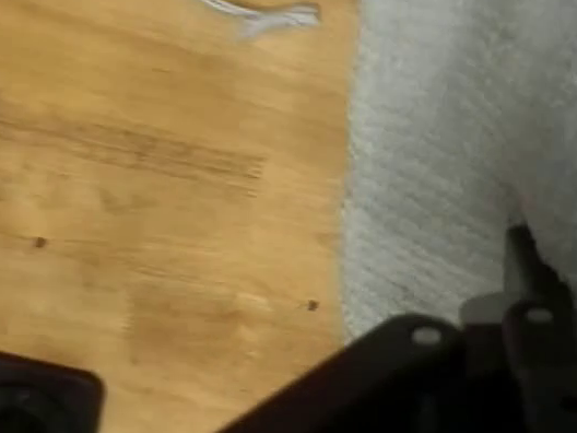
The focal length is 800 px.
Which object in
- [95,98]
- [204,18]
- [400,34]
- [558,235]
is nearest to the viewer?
[558,235]

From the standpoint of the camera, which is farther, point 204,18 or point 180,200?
point 180,200

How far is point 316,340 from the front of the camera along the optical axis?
1.434 ft

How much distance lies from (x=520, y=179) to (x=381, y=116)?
0.04 metres

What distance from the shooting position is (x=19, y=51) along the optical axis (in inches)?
15.43

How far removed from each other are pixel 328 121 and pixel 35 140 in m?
0.14

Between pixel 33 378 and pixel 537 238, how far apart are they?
36.4 cm

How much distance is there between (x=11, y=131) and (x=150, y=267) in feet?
0.31

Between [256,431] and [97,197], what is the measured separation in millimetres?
330

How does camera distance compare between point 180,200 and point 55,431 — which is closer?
point 180,200

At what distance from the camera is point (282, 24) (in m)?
0.36

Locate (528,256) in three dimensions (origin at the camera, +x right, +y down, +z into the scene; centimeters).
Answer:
(4.5, 0.8, 14.8)

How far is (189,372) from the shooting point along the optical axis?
45.5 cm

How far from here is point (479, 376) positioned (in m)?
0.12

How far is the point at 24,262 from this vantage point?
0.44 metres

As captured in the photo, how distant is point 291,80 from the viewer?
378 millimetres

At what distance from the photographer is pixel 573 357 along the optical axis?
4.34 inches

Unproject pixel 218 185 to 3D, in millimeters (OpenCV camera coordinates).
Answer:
(-34, -16, 406)

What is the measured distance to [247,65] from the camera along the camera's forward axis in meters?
0.38

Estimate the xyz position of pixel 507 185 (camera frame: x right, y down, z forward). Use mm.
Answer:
(46, -6, 163)

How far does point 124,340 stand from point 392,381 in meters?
0.36

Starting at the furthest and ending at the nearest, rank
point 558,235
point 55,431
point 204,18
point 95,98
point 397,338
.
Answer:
point 55,431 > point 95,98 > point 204,18 > point 558,235 > point 397,338

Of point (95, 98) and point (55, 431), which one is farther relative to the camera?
point (55, 431)
